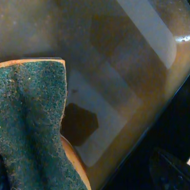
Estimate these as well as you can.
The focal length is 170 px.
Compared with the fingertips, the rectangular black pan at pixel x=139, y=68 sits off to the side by 0.046 meters to the right.
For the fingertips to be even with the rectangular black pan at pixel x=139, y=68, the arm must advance 0.061 meters.
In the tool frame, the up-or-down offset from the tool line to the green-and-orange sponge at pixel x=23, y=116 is 0.026 meters up.
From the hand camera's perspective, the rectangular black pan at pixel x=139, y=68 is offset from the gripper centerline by 0.031 meters up.
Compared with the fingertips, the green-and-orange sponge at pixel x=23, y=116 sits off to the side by 0.029 meters to the left.
